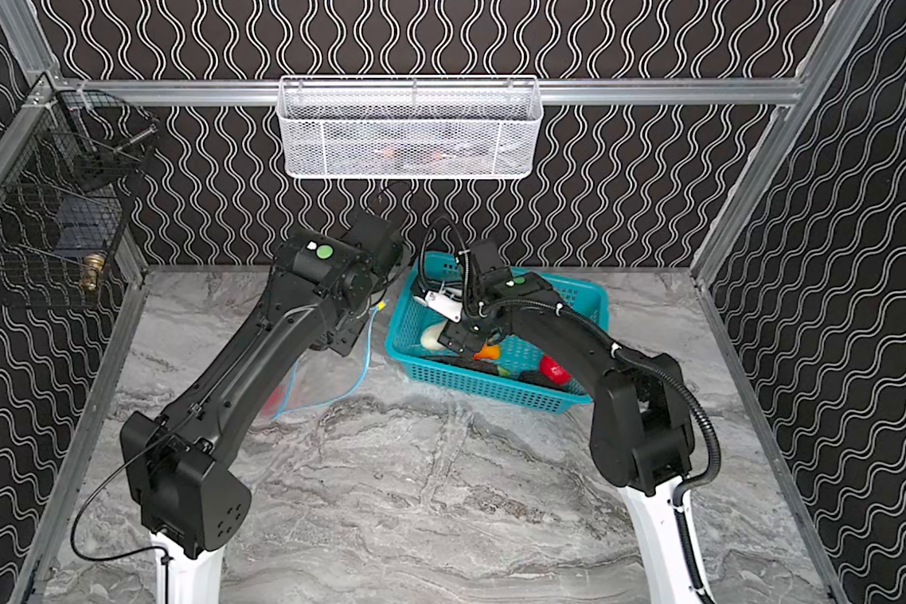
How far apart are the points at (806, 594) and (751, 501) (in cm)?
13.8
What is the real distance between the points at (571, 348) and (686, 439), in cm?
15.3
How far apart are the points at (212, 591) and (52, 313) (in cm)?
58.6
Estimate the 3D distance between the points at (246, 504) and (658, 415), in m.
0.44
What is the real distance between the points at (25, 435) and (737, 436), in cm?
113.7
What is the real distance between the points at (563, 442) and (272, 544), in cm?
49.0
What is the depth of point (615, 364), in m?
0.64
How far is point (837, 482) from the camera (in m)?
0.88
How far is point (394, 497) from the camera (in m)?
0.93
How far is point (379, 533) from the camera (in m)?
0.89
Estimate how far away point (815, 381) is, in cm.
92.9
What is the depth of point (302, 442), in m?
0.98
